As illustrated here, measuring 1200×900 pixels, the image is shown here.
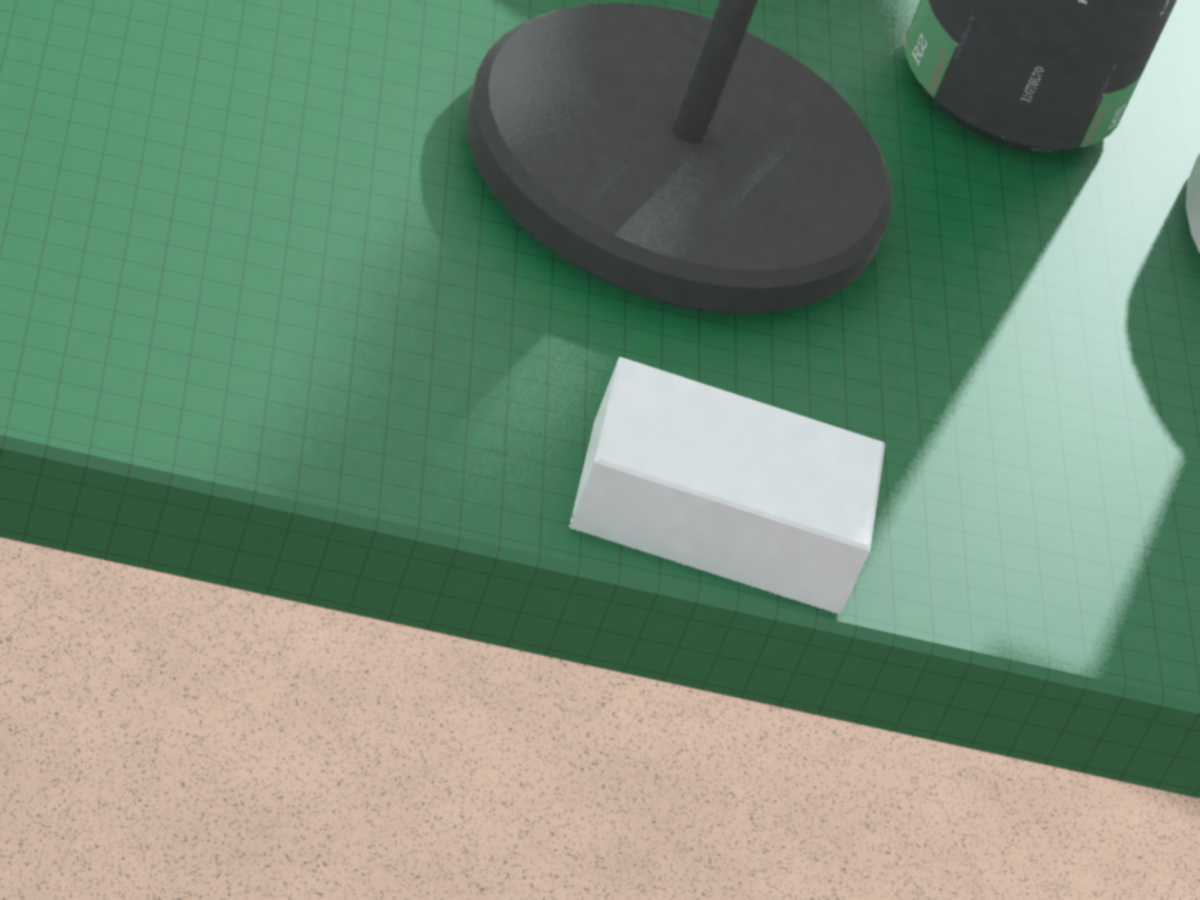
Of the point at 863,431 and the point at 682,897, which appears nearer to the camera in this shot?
the point at 863,431

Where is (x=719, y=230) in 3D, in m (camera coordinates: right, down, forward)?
(0.029, -0.053, 0.922)

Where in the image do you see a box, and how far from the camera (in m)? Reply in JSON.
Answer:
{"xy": [729, 486], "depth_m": 0.842}

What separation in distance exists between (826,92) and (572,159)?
0.09 metres

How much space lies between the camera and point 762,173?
94.4cm

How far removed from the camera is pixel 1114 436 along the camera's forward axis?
93.0cm

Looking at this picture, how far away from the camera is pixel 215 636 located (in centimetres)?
213.3

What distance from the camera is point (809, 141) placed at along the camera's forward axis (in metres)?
0.96

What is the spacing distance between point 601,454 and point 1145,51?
236 mm

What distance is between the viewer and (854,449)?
0.86 m

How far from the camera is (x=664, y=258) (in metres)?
0.91

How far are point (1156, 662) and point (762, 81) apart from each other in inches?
7.66

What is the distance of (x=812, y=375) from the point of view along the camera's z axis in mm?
914

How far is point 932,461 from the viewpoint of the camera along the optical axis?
90.3cm

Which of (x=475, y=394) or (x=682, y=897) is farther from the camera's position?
(x=682, y=897)

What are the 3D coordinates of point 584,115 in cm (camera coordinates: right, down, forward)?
(-0.4, -8.3, 94.1)

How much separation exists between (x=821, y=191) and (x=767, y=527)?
0.13 meters

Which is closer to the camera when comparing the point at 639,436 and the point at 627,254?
the point at 639,436
